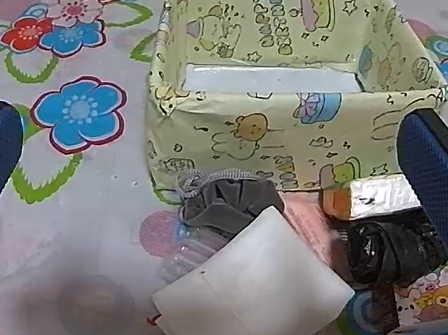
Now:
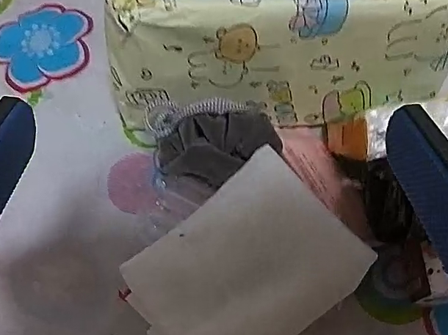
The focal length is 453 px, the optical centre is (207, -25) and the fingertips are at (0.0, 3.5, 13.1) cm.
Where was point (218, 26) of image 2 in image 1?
[237, 114]
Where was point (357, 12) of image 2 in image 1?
[348, 104]
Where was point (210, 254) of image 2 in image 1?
[223, 287]
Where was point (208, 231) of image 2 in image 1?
[223, 269]
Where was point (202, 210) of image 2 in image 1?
[219, 254]
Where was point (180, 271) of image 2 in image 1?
[199, 299]
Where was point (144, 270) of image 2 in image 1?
[170, 298]
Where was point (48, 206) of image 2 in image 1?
[87, 247]
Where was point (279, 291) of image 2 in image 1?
[277, 317]
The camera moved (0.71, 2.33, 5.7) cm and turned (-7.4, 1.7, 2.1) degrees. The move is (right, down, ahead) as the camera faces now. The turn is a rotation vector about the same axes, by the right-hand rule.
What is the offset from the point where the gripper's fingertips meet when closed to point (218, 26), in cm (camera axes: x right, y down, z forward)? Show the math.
Match in image 1: (237, 114)
Lens distortion: too large to triangulate
Depth ~ 20.6 cm
Right of the camera = (x - centre x) * depth / focal length = (218 - 207) * 20.6 / 453 = 0.5 cm
Down from the camera = (y - centre y) * depth / focal length = (26 - (-25)) * 20.6 / 453 = 2.3 cm
From the fingertips = (right, down, depth) - fingertips = (0.5, 2.3, 20.6) - (0.0, 3.5, 13.1) = (0.5, -1.2, 7.5) cm
Between the fingers? no
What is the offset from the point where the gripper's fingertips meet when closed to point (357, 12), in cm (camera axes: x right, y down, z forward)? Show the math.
Match in image 1: (348, 104)
Lens distortion: too large to triangulate
Depth ~ 21.0 cm
Right of the camera ~ 7.2 cm
Down from the camera ~ 1.8 cm
From the fingertips = (right, down, depth) - fingertips = (7.2, 1.8, 21.0) - (0.0, 3.5, 13.1) = (7.2, -1.7, 7.9) cm
Between the fingers? no
